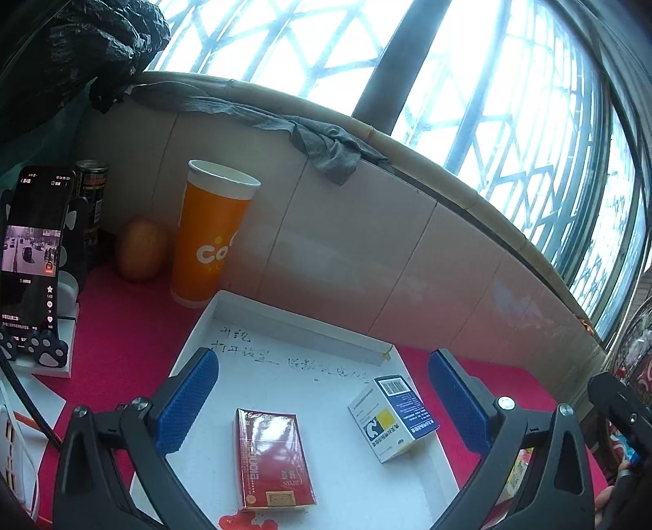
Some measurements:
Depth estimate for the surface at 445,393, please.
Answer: The camera is 85 mm from the surface at 445,393.
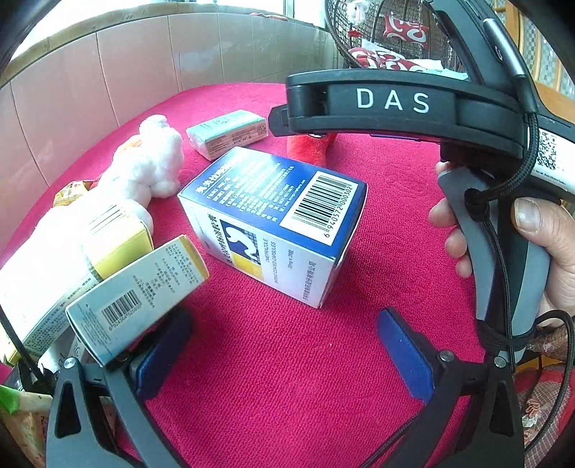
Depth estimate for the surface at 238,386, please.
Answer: The camera is 121 mm from the surface at 238,386.
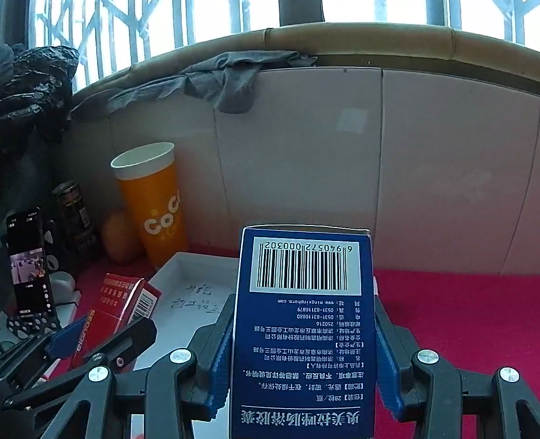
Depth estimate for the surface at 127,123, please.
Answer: The camera is 381 mm from the surface at 127,123.
